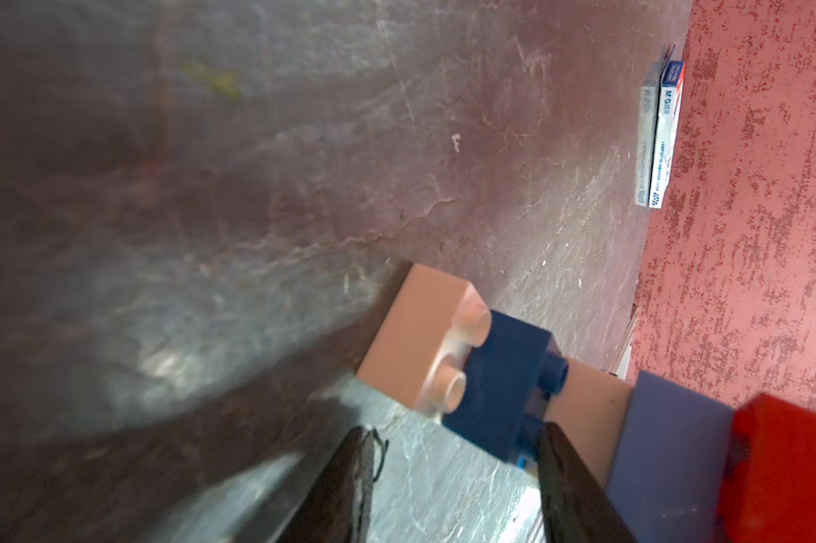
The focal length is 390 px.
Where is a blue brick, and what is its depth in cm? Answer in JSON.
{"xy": [516, 369], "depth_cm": 9.8}
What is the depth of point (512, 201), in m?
0.159
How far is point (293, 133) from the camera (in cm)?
7.1
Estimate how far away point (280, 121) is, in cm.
6.9
